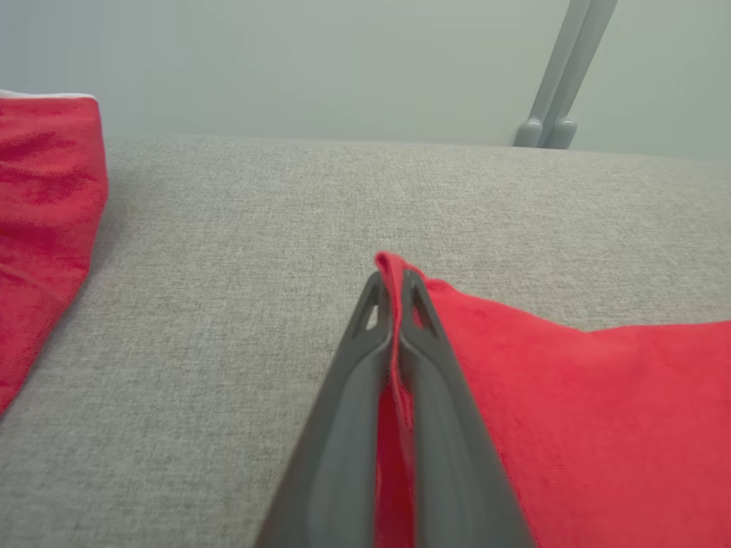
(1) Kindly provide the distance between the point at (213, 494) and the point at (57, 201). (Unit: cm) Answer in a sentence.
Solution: The straight-line distance between the point at (213, 494) and the point at (57, 201) is 12.1 centimetres.
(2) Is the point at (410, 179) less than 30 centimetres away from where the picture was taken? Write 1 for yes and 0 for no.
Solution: 1
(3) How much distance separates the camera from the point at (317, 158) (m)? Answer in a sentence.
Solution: In this image, the depth of the point at (317, 158) is roughly 0.227 metres.
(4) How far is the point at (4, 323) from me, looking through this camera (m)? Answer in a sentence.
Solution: The point at (4, 323) sits 0.122 metres from the camera.
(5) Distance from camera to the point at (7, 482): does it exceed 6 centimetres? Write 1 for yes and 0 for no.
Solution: 1
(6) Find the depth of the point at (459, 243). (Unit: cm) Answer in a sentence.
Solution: The estimated depth of the point at (459, 243) from the camera is 17.7 centimetres.
